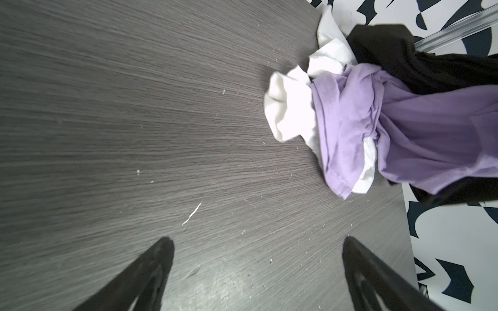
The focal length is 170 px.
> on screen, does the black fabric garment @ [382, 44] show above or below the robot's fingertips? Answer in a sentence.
The black fabric garment @ [382, 44] appears above the robot's fingertips in the photo.
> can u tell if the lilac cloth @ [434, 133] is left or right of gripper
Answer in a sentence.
To center on the lilac cloth @ [434, 133], the arm must translate right.
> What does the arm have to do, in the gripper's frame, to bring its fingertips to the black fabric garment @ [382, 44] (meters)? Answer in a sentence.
I can touch the black fabric garment @ [382, 44] with my fingertips by moving 0.239m right, 0.106m up and 0.299m forward.
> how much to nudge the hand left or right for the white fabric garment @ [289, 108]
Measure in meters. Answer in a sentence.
The left/right displacement of the white fabric garment @ [289, 108] relative to the tool tip is 0.048m right.
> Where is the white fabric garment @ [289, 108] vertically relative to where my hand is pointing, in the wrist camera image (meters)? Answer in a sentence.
For the arm to point straight at the white fabric garment @ [289, 108], its up/down shift in the gripper's own frame is 0.031m up.
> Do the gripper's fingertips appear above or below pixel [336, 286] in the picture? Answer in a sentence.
The gripper's fingertips appear above pixel [336, 286] in the picture.
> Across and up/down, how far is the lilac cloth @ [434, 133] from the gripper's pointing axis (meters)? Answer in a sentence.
To center the lilac cloth @ [434, 133] on the tool axis, the gripper moves 0.325m right and 0.027m down.
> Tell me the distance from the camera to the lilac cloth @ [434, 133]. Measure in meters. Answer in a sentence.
The lilac cloth @ [434, 133] sits 0.309m from the camera.
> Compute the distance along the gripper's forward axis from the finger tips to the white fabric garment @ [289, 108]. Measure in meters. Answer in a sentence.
Ignoring sideways offset, the white fabric garment @ [289, 108] is ahead of the fingertips along the gripper's pointing direction by 0.161m.
